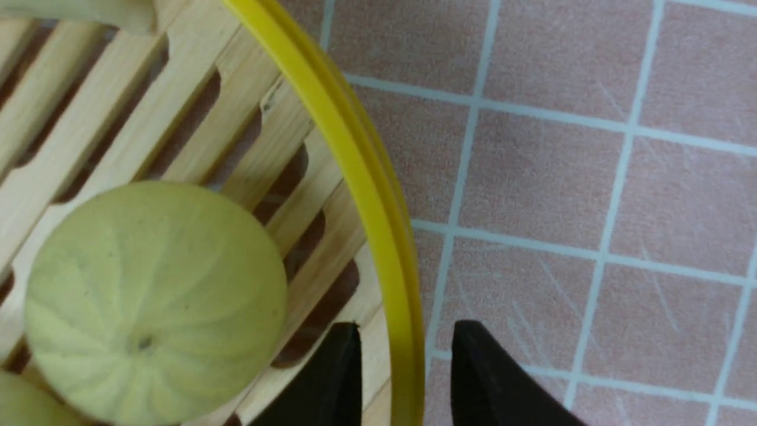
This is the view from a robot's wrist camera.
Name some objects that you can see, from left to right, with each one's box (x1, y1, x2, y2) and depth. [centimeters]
1. yellow rimmed wooden basket: [0, 0, 425, 426], 15.5 cm
2. round pale green object: [25, 182, 287, 426], 11.5 cm

